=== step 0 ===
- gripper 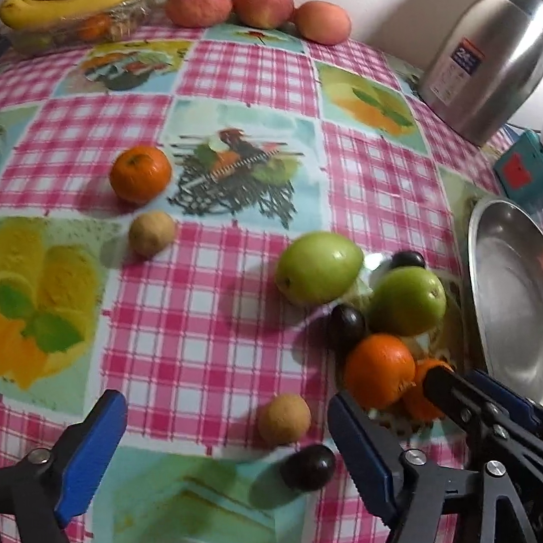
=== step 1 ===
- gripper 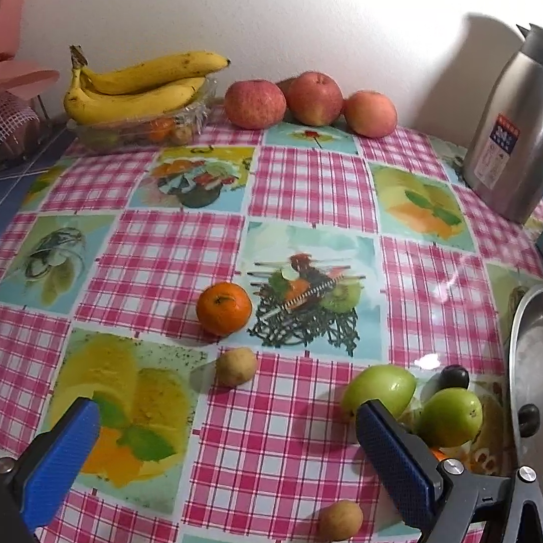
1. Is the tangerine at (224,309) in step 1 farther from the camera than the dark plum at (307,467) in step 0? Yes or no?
yes
